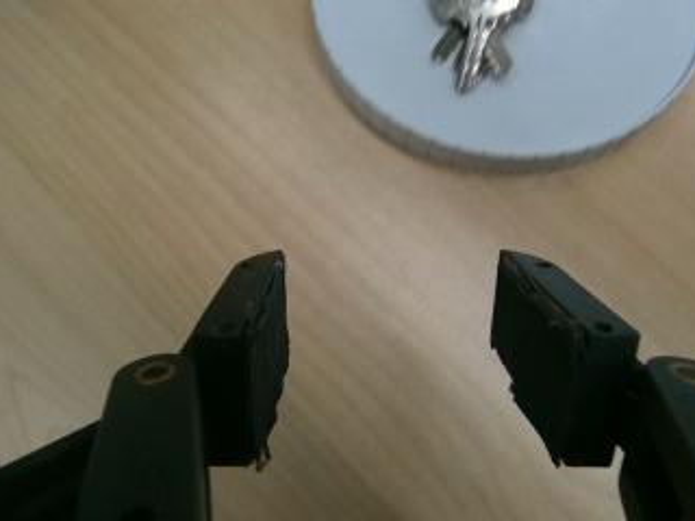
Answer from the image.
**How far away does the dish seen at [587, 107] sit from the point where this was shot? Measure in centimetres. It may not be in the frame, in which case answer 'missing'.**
From the viewpoint of this photo, the dish seen at [587, 107] is 18.6 cm away.

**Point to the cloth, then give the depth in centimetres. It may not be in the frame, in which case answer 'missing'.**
missing

